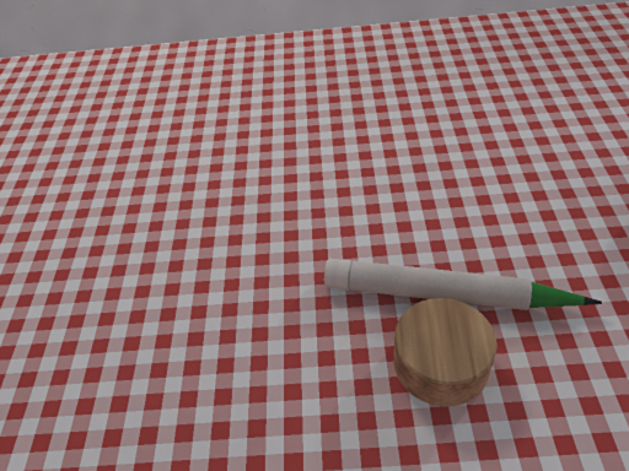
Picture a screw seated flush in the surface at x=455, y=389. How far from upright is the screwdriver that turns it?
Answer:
89°
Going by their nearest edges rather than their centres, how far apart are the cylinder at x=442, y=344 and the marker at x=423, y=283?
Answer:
1.0 cm
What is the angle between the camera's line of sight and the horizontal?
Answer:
48°
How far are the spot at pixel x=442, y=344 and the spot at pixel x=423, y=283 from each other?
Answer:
4.1 cm
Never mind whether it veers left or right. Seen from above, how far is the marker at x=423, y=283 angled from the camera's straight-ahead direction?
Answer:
74°
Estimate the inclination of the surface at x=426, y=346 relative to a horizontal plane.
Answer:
0°
